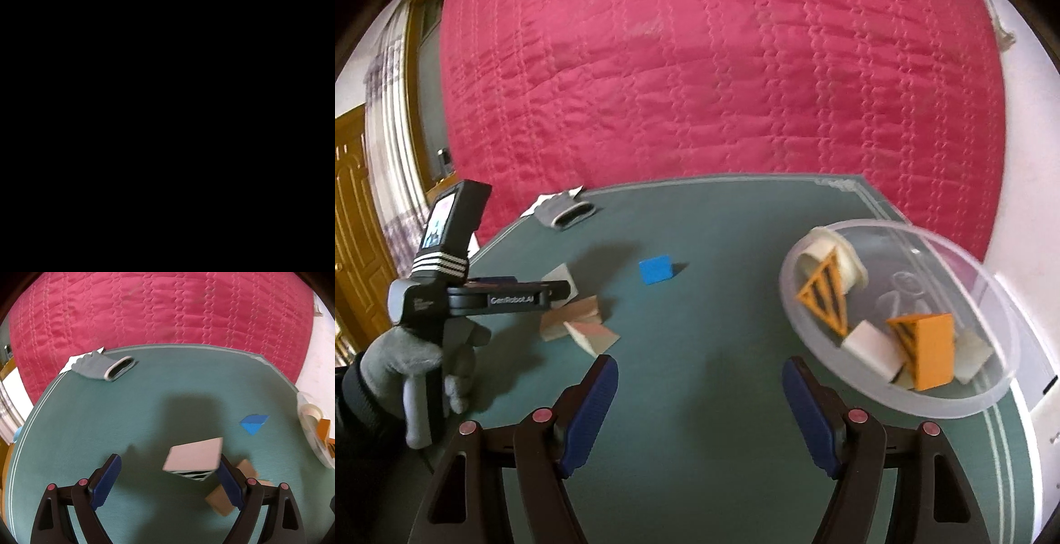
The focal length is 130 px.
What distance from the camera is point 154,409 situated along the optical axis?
18.0 cm

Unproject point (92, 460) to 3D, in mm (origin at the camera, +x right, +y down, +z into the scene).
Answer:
(-88, 48, 126)

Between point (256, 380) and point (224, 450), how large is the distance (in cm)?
22.6

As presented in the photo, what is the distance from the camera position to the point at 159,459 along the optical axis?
0.434ft

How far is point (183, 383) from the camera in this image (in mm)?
223

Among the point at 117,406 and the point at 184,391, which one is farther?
the point at 184,391

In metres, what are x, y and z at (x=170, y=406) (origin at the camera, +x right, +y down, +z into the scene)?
(0.002, -0.018, 0.184)

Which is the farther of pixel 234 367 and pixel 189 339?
pixel 189 339

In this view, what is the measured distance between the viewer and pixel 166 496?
0.348 ft

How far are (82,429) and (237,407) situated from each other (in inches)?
9.32

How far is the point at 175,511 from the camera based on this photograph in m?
0.096

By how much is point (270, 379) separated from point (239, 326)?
256 millimetres

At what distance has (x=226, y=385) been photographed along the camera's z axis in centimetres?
22.5

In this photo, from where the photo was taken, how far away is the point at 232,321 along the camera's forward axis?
12.96 inches

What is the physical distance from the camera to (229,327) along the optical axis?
35.0 centimetres

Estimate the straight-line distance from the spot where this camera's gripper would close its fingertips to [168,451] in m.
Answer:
0.008

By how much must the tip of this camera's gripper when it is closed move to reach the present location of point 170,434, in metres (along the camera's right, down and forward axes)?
(0.002, -0.016, 0.022)

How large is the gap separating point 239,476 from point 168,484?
6.9 cm

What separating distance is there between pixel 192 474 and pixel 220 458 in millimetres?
28

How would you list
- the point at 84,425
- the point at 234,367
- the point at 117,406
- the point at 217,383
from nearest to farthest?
the point at 84,425
the point at 117,406
the point at 217,383
the point at 234,367

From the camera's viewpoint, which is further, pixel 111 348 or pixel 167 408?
pixel 111 348

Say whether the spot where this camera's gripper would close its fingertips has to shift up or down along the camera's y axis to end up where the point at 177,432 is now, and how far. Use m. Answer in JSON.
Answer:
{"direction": "up", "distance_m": 0.019}

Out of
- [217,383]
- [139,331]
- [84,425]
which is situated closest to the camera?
[84,425]

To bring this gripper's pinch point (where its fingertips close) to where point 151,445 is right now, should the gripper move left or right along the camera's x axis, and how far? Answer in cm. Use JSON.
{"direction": "left", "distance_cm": 1.8}

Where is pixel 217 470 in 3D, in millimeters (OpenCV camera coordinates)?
(42, 45, 100)

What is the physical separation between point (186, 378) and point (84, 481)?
8.85 inches

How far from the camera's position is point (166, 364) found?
27.2cm
